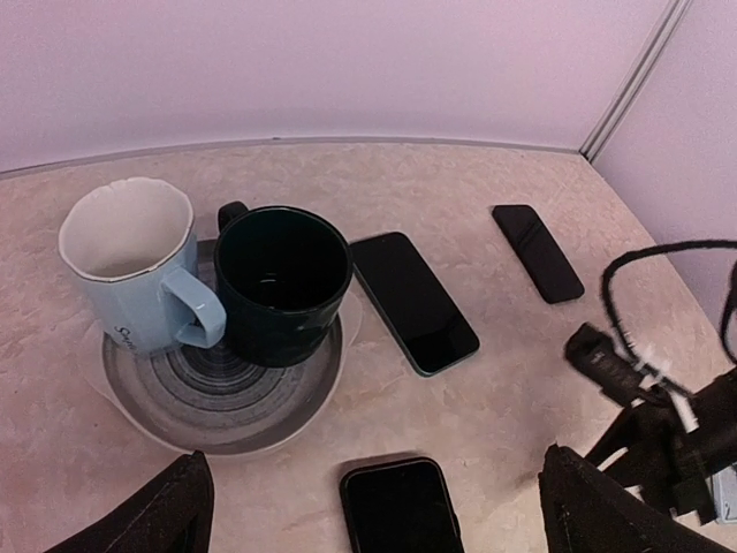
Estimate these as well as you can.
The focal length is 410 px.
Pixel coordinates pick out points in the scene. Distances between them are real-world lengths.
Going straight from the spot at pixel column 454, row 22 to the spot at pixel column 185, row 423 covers 53 centimeters.
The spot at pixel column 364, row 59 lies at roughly 46 centimeters from the camera.
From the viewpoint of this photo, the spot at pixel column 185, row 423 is 25 centimeters away.
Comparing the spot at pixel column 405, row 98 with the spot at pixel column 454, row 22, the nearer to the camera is the spot at pixel column 454, row 22.
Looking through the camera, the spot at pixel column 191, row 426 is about 25 centimeters away.
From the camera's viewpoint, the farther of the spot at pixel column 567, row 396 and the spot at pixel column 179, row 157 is the spot at pixel column 179, row 157.
